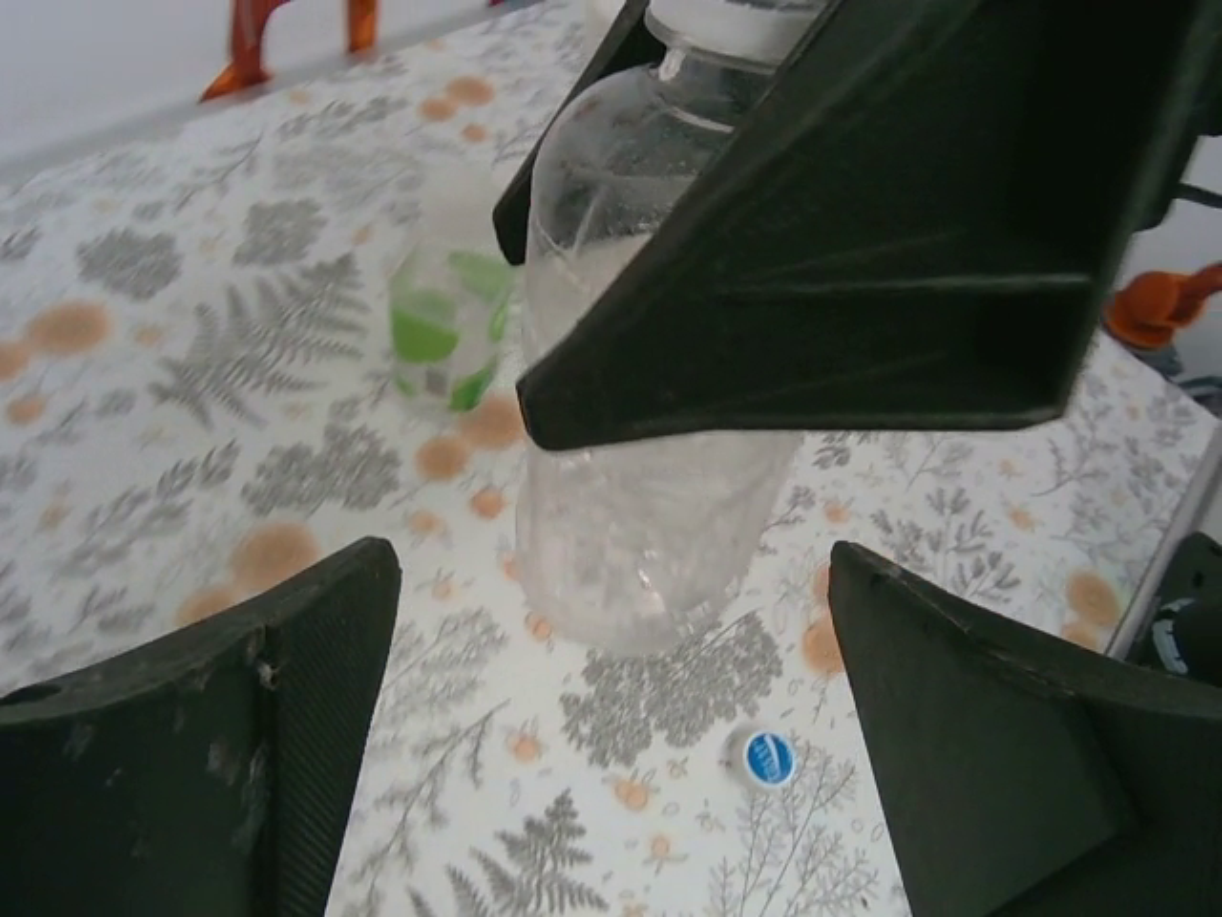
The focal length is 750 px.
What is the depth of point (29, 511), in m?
0.38
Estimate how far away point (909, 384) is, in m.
0.11
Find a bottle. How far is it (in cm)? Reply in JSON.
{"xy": [642, 142], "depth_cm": 11.3}
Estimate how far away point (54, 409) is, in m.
0.41
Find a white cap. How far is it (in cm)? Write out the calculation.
Pixel: (760, 755)
Edge pixels: (727, 753), (797, 764)
Size in pixels = √((797 - 727)² + (764 - 753)²) = 71 px
True size ≈ 3.6 cm
Distance from the camera = focal length · true size / size in pixels = 750 · 3.6 / 71 = 38.0 cm
